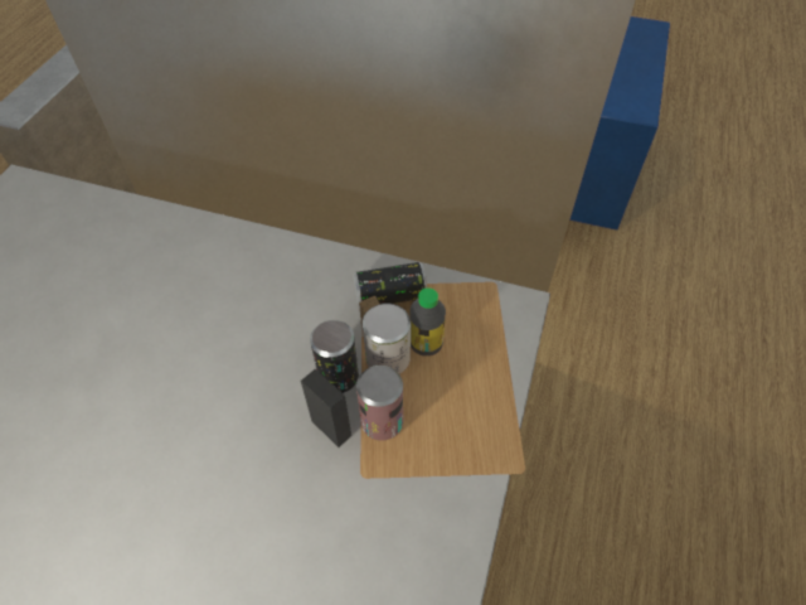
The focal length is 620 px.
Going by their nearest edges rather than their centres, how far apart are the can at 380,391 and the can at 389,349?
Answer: 1.8 inches
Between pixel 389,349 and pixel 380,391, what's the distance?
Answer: 3.9 inches
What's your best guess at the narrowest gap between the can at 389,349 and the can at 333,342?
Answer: 0.7 inches
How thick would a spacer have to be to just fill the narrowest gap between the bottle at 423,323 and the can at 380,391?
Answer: 4.1 inches
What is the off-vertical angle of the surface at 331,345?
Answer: 89°
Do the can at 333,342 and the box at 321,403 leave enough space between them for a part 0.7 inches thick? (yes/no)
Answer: yes
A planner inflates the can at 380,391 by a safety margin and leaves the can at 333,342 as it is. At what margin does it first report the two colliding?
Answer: 1.7 inches
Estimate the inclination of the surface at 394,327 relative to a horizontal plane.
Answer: 0°
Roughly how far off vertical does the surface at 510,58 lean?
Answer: 0°
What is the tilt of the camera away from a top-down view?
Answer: 37°
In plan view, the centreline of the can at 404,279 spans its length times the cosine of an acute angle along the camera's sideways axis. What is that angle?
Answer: 12°
